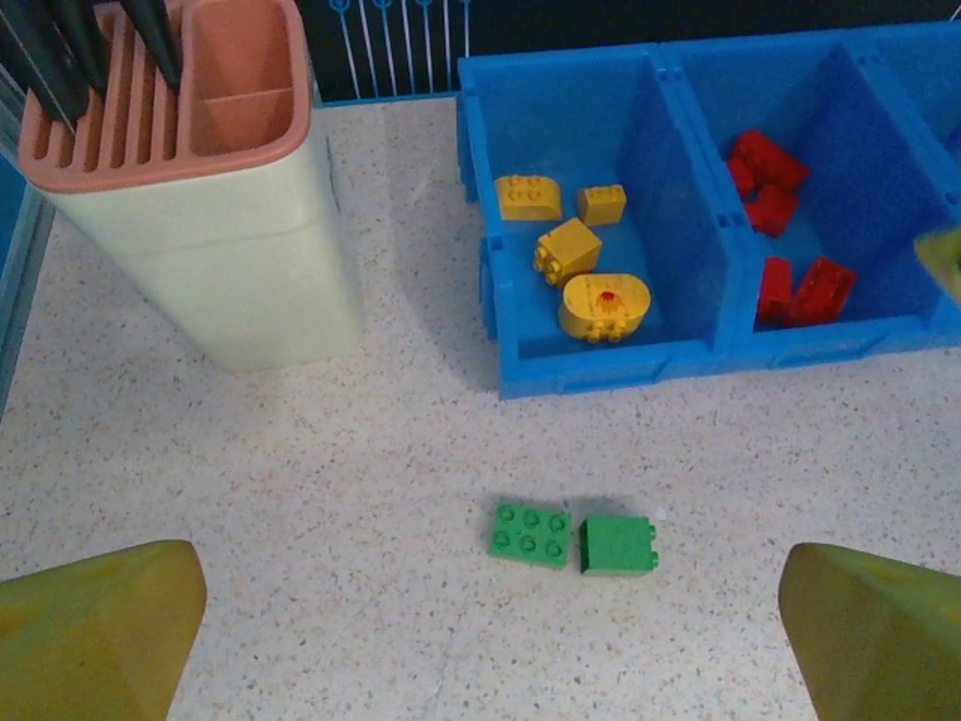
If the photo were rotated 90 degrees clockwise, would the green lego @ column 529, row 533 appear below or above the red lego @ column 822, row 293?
above

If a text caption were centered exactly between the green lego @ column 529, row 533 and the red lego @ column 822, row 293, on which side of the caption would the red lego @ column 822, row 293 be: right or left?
right

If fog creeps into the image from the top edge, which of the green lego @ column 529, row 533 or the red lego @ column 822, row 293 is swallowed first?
the red lego

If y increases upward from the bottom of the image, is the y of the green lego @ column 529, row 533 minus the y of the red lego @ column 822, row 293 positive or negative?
negative

